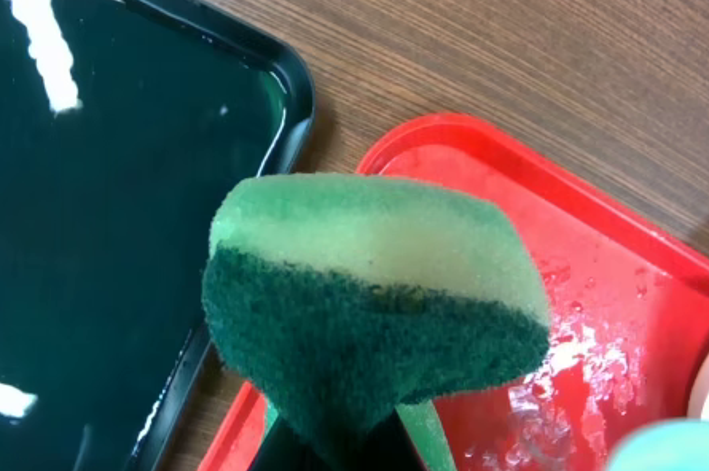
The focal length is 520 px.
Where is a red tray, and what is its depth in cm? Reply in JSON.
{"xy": [647, 301], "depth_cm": 29.5}
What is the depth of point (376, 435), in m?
0.07
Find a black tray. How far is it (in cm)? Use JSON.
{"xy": [27, 196], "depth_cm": 22.5}
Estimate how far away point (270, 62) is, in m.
0.23
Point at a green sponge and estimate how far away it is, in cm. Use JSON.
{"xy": [375, 296], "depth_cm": 7.0}
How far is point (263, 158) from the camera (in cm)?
24.0
